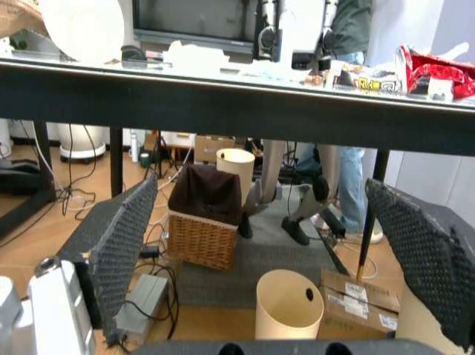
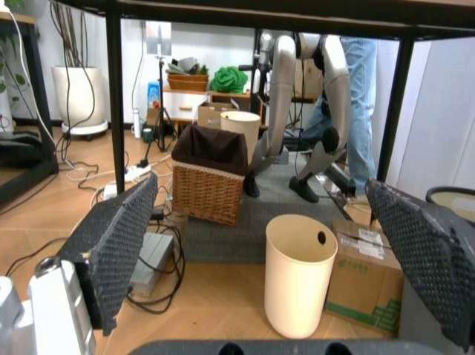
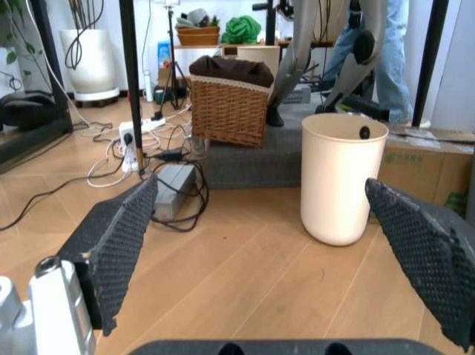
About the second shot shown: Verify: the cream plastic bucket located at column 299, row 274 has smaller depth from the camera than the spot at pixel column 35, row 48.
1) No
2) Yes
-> 2)
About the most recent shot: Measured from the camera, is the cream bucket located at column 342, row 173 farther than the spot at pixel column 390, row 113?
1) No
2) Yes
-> 1)
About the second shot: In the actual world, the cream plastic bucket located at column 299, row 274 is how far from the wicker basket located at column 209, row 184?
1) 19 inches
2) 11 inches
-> 1)
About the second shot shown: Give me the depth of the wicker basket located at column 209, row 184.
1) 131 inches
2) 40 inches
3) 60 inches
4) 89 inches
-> 2)
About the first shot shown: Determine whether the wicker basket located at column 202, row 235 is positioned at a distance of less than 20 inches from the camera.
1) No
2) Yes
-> 1)
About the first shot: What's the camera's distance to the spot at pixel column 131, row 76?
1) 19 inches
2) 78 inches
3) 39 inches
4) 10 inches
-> 4)
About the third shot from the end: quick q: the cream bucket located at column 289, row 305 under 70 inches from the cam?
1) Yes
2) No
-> 1)
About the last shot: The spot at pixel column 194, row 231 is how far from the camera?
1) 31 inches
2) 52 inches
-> 1)
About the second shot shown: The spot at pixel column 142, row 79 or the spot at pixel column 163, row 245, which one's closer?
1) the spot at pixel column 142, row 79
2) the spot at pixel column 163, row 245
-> 2)
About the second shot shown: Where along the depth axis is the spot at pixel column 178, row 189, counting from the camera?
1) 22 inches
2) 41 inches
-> 2)
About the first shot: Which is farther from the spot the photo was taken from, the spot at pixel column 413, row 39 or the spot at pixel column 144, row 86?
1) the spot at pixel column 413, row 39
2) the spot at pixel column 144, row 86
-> 1)
